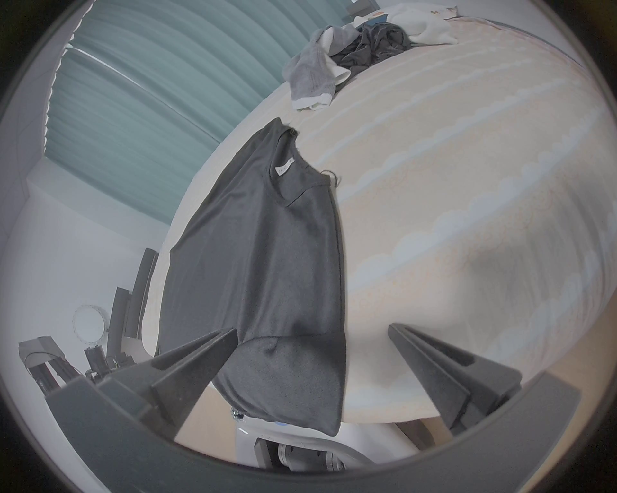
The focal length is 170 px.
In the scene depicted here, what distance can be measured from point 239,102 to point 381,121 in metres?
1.565

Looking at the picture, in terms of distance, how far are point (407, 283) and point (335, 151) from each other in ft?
0.549

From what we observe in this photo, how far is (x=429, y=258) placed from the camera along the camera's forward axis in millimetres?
87

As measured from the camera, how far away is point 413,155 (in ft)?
0.389

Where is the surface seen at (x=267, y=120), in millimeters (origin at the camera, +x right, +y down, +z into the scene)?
(-134, -414, 462)

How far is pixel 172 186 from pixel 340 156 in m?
2.278

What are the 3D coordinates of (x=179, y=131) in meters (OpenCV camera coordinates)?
(-1.207, -1.079, 1.126)

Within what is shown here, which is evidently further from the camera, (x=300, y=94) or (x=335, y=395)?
(x=300, y=94)

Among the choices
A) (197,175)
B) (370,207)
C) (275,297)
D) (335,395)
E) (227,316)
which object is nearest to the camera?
(335,395)

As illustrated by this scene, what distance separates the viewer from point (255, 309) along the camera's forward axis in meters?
0.161

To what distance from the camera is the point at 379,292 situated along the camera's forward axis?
100mm

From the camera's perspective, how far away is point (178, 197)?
175.8cm

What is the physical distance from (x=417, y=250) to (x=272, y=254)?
13.4 cm

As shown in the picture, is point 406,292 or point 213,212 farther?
point 213,212

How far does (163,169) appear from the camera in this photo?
138.3 centimetres

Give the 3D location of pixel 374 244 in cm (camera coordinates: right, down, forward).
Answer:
(4.8, -0.2, 11.4)

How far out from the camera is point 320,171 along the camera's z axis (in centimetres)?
18.5

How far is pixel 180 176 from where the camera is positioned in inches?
59.78

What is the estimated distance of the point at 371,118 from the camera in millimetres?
171

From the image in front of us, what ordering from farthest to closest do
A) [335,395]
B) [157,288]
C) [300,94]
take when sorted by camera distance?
[157,288] → [300,94] → [335,395]

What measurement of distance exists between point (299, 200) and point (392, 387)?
17.9 centimetres

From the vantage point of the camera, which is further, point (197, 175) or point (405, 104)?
point (197, 175)

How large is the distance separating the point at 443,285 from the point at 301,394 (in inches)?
4.70
